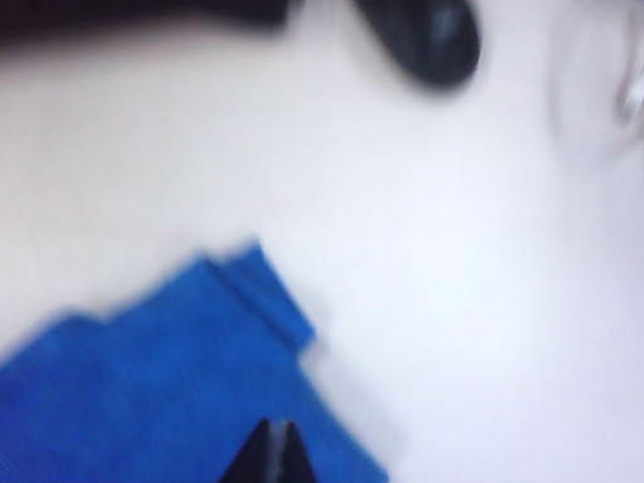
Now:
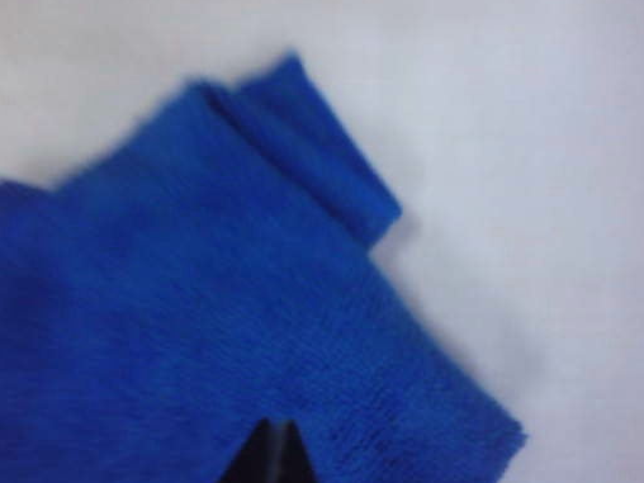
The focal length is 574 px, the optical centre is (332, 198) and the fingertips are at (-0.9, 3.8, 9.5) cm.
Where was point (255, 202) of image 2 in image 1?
[230, 321]
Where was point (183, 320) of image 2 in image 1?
[183, 393]
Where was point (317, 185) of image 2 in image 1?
[266, 315]
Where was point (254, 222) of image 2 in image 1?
[229, 333]
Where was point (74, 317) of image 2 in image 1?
[116, 391]
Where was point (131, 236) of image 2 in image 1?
[154, 340]
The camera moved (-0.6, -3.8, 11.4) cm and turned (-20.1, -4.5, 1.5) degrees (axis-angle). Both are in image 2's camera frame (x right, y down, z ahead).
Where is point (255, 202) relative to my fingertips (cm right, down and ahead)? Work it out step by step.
Same point in image 1: (230, 321)
Lens distortion: small
With the camera's turn undone = (230, 321) rotated by (20.1, 4.5, -1.5) degrees = (278, 119)
Shift in y = 119 - 202 = -83 px
Pixels from centre = 119 - 198 = -79 px
Depth = (focal length * move down - pixels from centre * move ahead) / shift = (574 * (-3.8) - (-79) * 11.4) / (-83) = (-2181.2 - (-900.6)) / (-83) = -1280.6 / (-83) = 15.4 cm
Right of the camera = (x - centre x) * depth / focal length = (255 - 332) * 15.4 / 574 = -2.1 cm
Down from the camera = (y - centre y) * depth / focal length = (202 - 198) * 15.4 / 574 = 0.1 cm
Offset = (right, down, depth) - fingertips = (-2.1, 0.1, 15.4) - (-0.9, 3.8, 9.5) = (-1.2, -3.7, 5.9) cm
Between the fingers? no
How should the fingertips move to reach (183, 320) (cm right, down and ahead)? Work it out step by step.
Same point in image 1: (183, 393)
Lens distortion: small
With the camera's turn undone = (183, 393) rotated by (20.1, 4.5, -1.5) degrees = (239, 186)
Shift in y = 186 - 320 = -134 px
Pixels from centre = 186 - 198 = -12 px
Depth = (focal length * move down - pixels from centre * move ahead) / shift = (574 * (-3.8) - (-12) * 11.4) / (-134) = (-2181.2 - (-136.8)) / (-134) = -2044.4 / (-134) = 15.3 cm
Right of the camera = (x - centre x) * depth / focal length = (183 - 332) * 15.3 / 574 = -4.0 cm
Down from the camera = (y - centre y) * depth / focal length = (320 - 198) * 15.3 / 574 = 3.3 cm
Offset = (right, down, depth) - fingertips = (-4.0, 3.3, 15.3) - (-0.9, 3.8, 9.5) = (-3.1, -0.5, 5.8) cm
Between the fingers? no
